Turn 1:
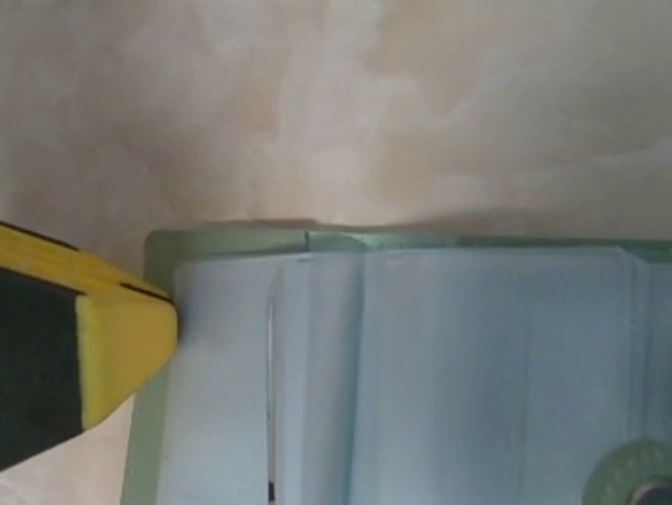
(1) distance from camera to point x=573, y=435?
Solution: Roughly 16.2 centimetres.
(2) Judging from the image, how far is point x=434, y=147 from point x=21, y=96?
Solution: It's about 16.1 centimetres.
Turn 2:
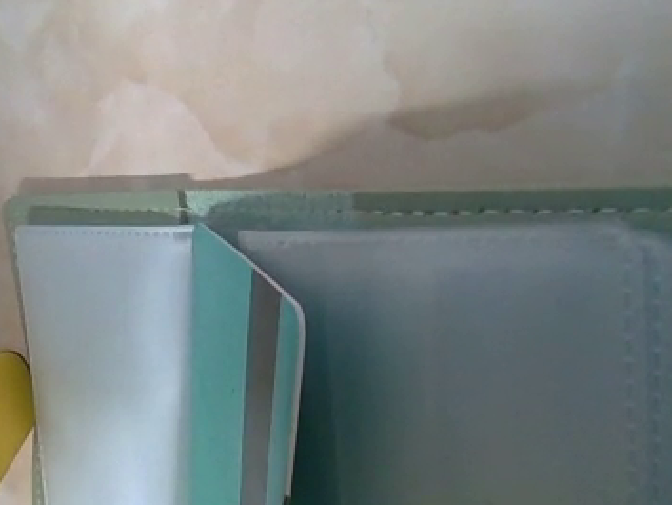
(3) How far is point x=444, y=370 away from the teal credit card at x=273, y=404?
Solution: Around 2.5 centimetres.
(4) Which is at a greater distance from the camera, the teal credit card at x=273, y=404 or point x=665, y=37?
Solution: I'd go with the teal credit card at x=273, y=404.
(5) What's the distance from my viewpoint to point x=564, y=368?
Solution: Maybe 8.6 centimetres.
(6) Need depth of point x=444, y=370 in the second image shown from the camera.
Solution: Depth: 9.6 centimetres.
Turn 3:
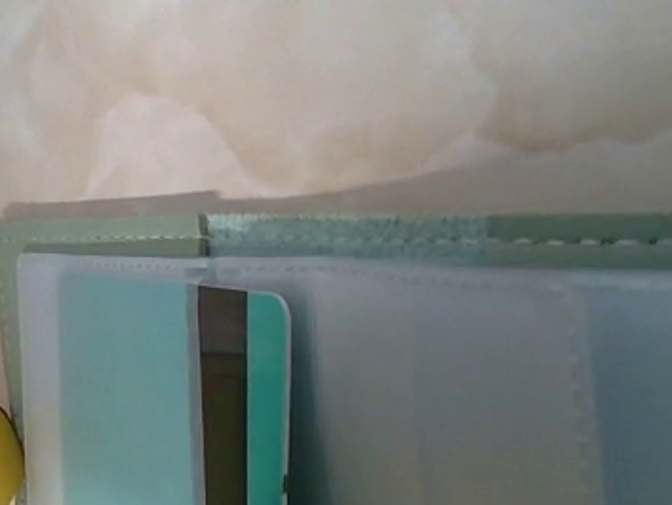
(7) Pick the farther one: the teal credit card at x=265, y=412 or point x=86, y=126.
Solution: Probably point x=86, y=126.
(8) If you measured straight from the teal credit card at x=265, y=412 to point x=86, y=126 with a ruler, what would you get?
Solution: Around 5.8 centimetres.
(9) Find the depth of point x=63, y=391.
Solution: The depth is 12.9 centimetres.
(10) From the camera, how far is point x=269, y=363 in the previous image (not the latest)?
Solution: About 10.6 centimetres.
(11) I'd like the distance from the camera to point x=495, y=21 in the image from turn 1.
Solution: Looks like 18.0 centimetres.
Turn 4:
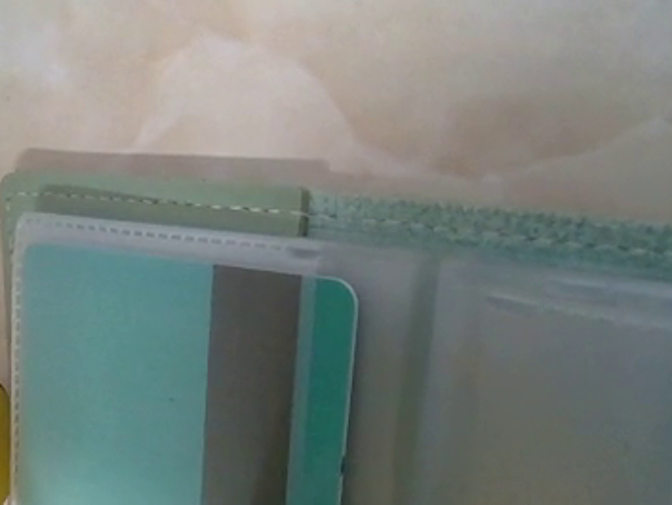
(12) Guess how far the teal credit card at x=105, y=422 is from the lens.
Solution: The teal credit card at x=105, y=422 sits about 10.6 centimetres away.
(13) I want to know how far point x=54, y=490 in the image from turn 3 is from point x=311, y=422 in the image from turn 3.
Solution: Looks like 6.9 centimetres.
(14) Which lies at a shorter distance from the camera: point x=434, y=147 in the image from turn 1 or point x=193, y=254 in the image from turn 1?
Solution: It looks like point x=434, y=147 in the image from turn 1 is nearer.
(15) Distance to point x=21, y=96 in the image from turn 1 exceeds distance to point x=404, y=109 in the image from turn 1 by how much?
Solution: About 7.6 centimetres.
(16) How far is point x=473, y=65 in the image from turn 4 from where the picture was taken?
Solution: Point x=473, y=65 in the image from turn 4 sits about 8.4 centimetres away.
